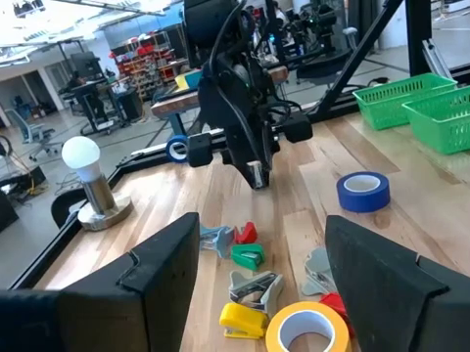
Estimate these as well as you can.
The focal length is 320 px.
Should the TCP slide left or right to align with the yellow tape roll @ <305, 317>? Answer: Right.
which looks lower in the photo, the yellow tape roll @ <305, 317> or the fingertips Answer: The yellow tape roll @ <305, 317>.
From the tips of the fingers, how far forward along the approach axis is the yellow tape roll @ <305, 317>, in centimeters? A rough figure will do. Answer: 11cm.
